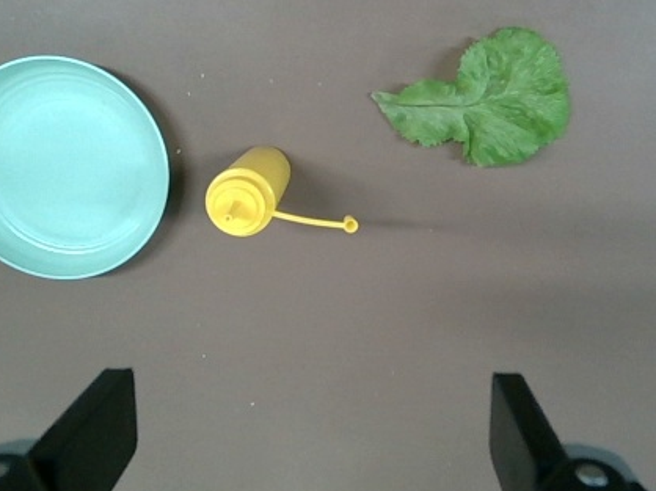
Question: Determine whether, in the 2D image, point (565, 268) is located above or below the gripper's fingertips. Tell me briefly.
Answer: Point (565, 268) appears above the gripper's fingertips in the 2D image.

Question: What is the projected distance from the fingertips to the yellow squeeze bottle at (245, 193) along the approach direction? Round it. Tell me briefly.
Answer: Around 24 cm to go.

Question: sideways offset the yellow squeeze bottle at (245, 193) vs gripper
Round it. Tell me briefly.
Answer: 6 cm to the left, approximately.

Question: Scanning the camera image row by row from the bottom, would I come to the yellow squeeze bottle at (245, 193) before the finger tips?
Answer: No.

